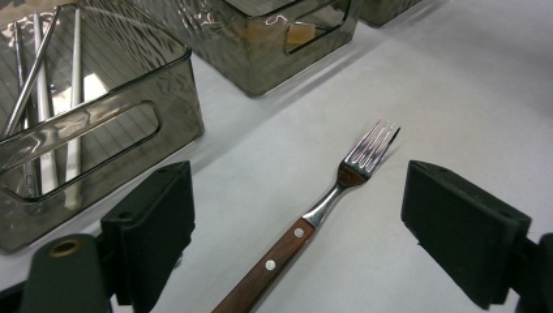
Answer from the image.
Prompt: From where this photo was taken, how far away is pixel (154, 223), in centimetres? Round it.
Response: 7

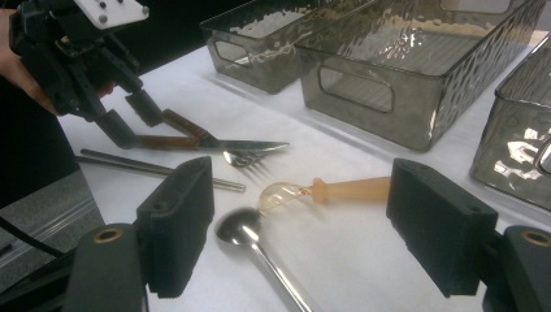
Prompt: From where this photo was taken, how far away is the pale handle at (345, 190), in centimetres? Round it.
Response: 22

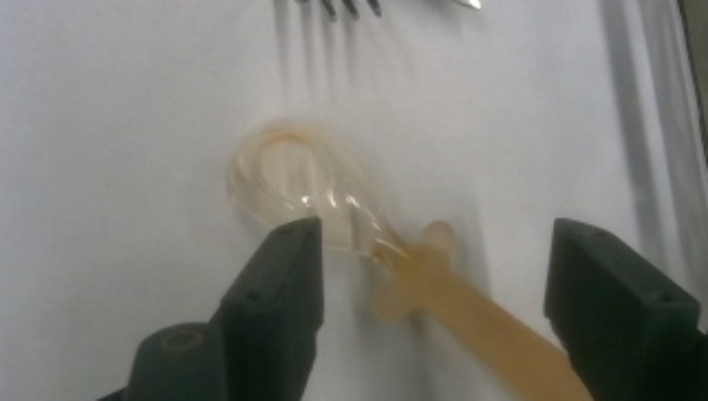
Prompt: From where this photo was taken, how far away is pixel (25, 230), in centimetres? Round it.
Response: 12

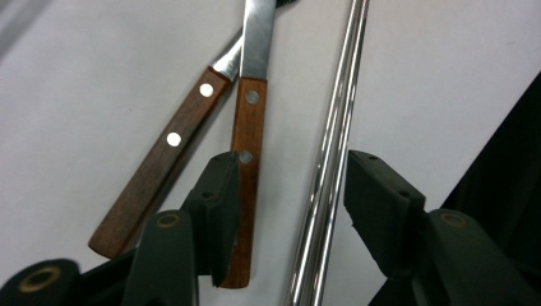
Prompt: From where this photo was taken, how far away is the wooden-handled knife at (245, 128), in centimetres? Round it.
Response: 13

